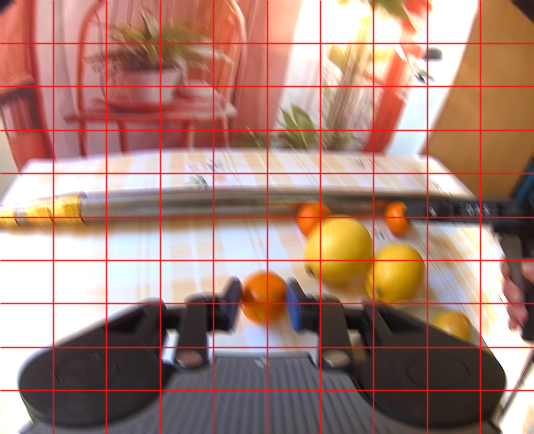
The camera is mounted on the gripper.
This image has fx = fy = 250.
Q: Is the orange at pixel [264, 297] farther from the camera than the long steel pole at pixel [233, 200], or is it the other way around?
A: the long steel pole
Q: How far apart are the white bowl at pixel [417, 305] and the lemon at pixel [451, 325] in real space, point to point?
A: 3.8 cm
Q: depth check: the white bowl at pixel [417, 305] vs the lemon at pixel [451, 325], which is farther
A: the white bowl
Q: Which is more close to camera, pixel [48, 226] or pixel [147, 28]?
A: pixel [48, 226]
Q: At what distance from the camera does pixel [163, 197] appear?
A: 22.2 cm
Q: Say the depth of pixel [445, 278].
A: 24.1 cm
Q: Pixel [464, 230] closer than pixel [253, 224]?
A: no
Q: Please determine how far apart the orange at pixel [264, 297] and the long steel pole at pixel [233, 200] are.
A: 12.0 cm
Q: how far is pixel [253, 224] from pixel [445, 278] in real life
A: 24.3 cm
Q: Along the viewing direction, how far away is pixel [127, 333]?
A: 7.3 cm
